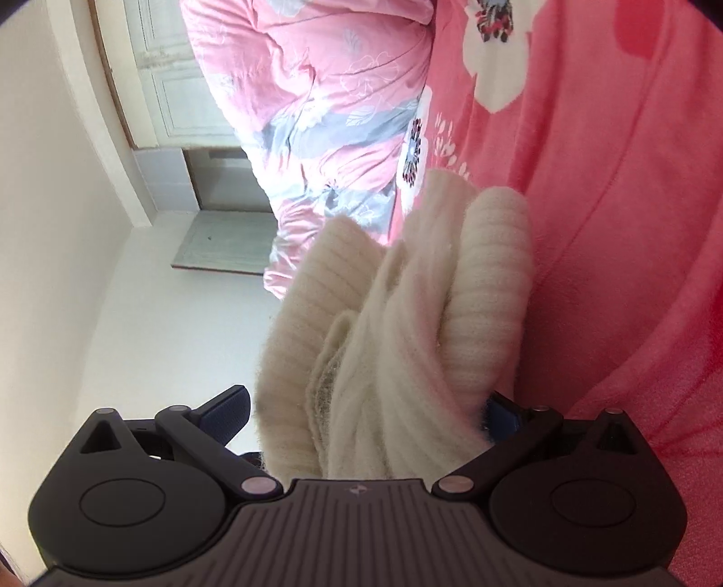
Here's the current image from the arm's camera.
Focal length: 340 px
What distance is pixel (235, 472) from the camera at, in cm? -> 6.1cm
Is the distance from the camera to pixel (220, 64) smaller than the distance from the camera to pixel (130, 337)? -> Yep
Range to pixel (247, 279), in cm? -> 267.8cm
Pixel (565, 536) is how far from the camera, in cm? -> 3.9cm
Give me the depth of pixel (224, 110). I need it in cm. -> 56.6cm
Estimate, in the real 3D scene, the distance from pixel (235, 472) to pixel (224, 110). I need it in cm. -> 71.5cm
Say the depth of pixel (105, 355). I need it in cm. -> 214.3cm
